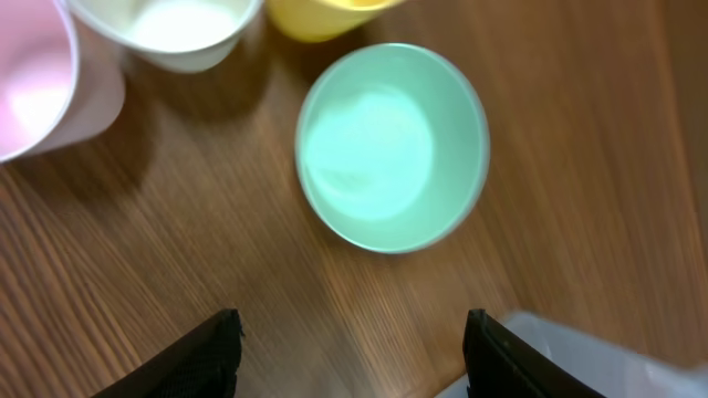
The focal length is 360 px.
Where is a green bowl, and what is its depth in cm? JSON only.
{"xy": [392, 145], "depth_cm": 25.7}
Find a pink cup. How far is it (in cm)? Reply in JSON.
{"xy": [70, 95], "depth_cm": 11.8}
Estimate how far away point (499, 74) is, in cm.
28.2
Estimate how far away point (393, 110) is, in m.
0.254
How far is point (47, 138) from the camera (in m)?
0.124
